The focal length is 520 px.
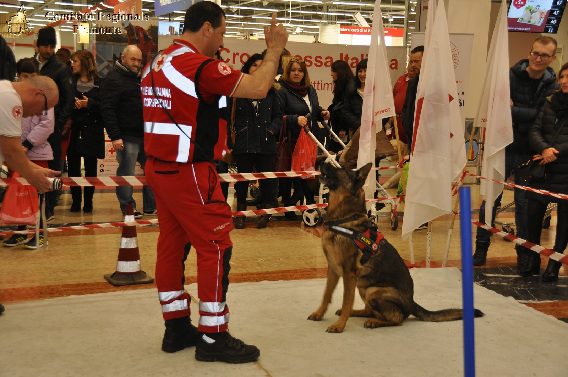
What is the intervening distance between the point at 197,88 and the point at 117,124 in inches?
155

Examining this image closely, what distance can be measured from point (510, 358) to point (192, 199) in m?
2.11

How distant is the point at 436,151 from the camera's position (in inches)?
177

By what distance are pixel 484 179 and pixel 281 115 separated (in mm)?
2722

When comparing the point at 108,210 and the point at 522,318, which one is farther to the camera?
the point at 108,210

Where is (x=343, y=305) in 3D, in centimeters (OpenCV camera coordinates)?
(39, 77, 343)

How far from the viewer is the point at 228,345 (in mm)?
2916

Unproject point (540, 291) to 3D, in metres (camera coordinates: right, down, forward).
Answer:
(2.25, 0.90, 4.60)

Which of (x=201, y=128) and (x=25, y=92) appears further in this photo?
(x=25, y=92)

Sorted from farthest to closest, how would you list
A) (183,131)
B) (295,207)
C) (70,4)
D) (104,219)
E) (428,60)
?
(70,4) > (104,219) > (295,207) > (428,60) > (183,131)

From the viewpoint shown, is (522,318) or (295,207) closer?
(522,318)

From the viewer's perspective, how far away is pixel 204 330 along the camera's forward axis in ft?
9.46

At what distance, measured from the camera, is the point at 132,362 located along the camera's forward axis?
290cm

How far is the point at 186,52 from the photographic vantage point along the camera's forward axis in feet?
8.77

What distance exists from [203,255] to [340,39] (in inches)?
743

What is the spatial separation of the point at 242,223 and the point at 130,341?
356 centimetres

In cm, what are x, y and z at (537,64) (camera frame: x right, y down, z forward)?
(248, -122, 513)

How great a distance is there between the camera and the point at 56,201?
739cm

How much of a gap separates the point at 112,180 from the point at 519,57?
45.1 ft

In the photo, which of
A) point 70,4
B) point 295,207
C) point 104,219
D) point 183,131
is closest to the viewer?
point 183,131

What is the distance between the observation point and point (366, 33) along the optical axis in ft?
67.7

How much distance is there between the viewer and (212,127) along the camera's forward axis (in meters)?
2.77

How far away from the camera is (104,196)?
8727 millimetres
